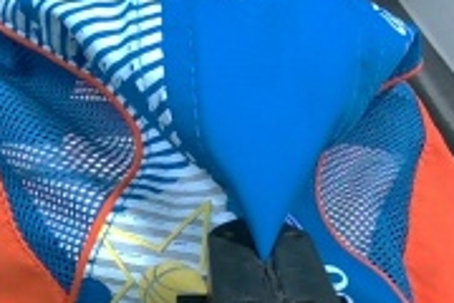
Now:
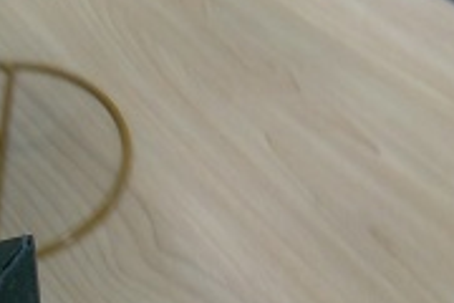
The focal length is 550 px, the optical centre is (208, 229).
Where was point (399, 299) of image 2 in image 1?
out of view
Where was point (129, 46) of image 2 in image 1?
hidden
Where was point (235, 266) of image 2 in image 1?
out of view
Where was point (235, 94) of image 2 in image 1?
out of view
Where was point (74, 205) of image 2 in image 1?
out of view
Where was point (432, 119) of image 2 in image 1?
out of view
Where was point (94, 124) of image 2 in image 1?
out of view
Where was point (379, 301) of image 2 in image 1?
out of view
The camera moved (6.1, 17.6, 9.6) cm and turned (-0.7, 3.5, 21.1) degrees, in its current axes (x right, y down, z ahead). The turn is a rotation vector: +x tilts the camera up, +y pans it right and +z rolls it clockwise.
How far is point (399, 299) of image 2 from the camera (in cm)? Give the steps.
In image 1: out of view, so can't triangulate
Depth by eye ≈ 30.5 cm
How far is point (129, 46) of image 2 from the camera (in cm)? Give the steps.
In image 1: hidden, so can't triangulate
Depth by eye ≈ 39.5 cm
